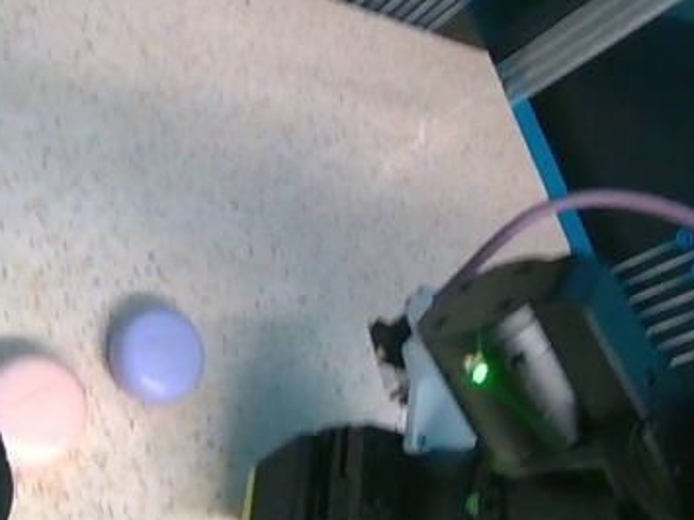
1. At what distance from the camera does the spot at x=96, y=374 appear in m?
0.378 m
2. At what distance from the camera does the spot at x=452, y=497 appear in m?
0.318 m
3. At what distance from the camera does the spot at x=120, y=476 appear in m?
0.367 m
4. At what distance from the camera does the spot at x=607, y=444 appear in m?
0.259 m
